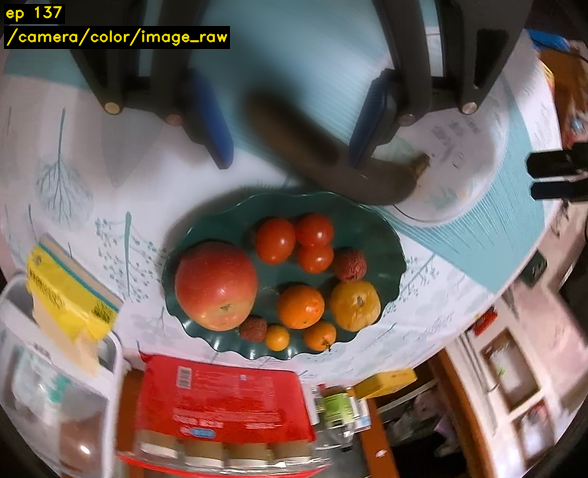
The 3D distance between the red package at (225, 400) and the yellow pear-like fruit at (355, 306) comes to 26.3 cm.
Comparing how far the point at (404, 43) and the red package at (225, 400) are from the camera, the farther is the red package at (225, 400).
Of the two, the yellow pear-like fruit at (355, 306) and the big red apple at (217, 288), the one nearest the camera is the big red apple.
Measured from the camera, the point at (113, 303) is 20.3 cm away.
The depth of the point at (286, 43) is 10.6 cm.
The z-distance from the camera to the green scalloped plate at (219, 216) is 14.8 cm.
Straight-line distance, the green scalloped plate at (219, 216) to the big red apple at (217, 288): 4.8 cm.
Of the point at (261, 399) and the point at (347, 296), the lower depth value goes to the point at (347, 296).
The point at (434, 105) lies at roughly 6.5 cm from the camera.
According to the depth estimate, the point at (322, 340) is 24.9 cm from the camera.
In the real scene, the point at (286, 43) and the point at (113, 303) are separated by 31.0 cm, point to point.
